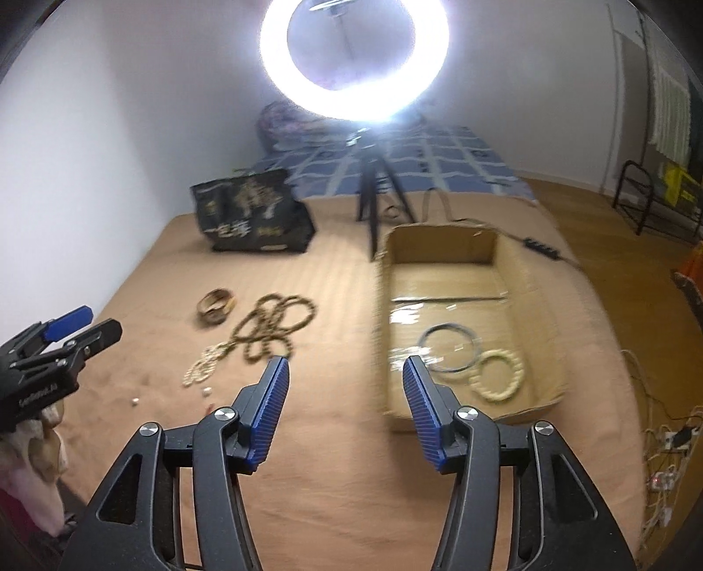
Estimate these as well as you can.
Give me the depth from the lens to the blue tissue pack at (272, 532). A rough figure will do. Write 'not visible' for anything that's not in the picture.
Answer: not visible
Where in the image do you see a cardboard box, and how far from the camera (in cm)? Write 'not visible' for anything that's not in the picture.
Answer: (439, 250), 37 centimetres
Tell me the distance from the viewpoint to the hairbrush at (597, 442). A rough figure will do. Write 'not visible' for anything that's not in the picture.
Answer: not visible
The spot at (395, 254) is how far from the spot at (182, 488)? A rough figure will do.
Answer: As the crow flies, the spot at (182, 488) to the spot at (395, 254) is 41 centimetres.
